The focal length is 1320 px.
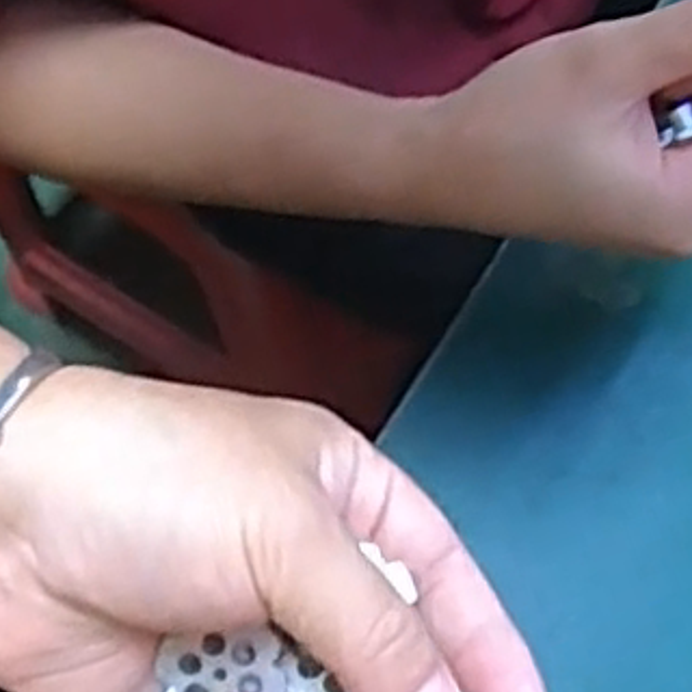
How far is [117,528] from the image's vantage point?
252 mm

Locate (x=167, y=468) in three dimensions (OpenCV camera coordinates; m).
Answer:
(-0.033, 0.022, 0.255)

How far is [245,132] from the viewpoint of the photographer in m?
0.412

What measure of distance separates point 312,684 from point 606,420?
0.227 m

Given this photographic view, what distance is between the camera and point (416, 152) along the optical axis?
0.366 meters

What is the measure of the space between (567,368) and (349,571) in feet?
0.796

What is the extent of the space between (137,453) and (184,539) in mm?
18

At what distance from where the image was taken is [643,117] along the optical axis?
1.115 feet

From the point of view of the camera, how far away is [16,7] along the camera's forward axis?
464 mm

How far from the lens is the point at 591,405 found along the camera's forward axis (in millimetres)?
482

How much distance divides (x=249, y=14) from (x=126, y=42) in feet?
0.206

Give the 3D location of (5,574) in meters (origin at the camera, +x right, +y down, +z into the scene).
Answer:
(-0.063, 0.041, 0.259)

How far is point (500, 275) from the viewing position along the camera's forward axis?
0.493m

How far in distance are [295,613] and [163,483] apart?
0.035 metres

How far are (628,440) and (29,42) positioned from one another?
253mm

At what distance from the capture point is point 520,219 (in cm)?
36.0

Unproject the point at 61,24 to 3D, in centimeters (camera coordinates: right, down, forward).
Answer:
(-9.9, -11.3, 46.4)

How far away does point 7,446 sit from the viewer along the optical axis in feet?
0.842
